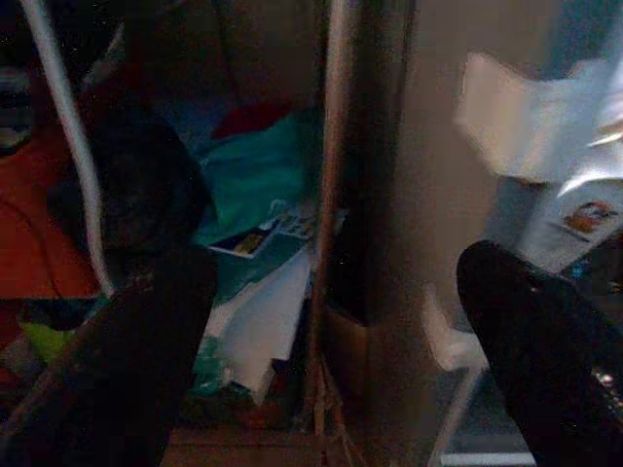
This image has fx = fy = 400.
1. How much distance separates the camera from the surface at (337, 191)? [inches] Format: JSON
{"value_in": 14.5}
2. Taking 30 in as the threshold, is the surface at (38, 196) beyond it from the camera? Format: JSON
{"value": false}
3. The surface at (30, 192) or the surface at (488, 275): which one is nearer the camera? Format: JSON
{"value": "surface at (488, 275)"}
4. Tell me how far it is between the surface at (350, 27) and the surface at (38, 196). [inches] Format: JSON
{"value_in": 11.8}
